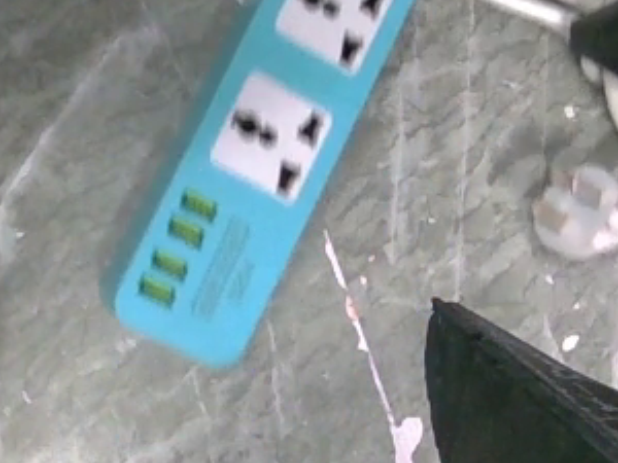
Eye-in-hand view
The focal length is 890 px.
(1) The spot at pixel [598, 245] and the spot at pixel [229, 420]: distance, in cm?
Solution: about 15.7 cm
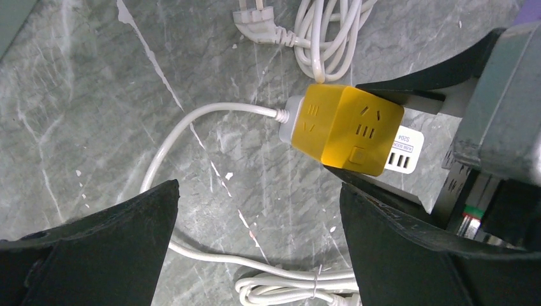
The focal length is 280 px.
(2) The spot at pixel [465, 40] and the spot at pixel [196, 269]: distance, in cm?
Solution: about 41.2 cm
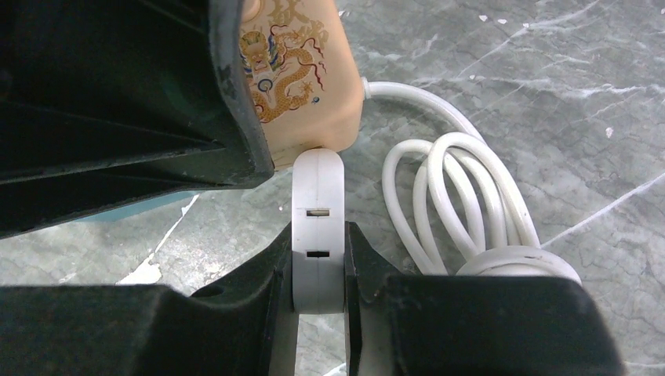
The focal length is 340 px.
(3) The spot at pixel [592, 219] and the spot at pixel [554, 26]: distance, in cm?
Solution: about 11.0 cm
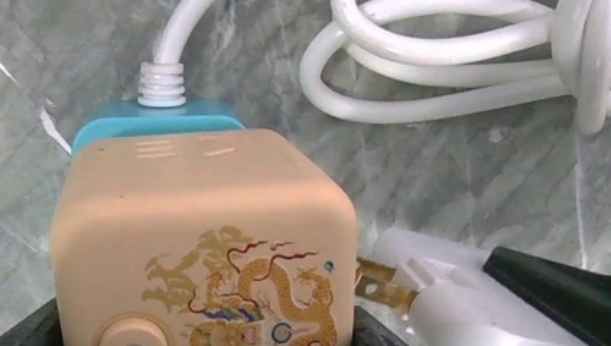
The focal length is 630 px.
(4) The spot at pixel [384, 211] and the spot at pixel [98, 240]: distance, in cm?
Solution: about 12.9 cm
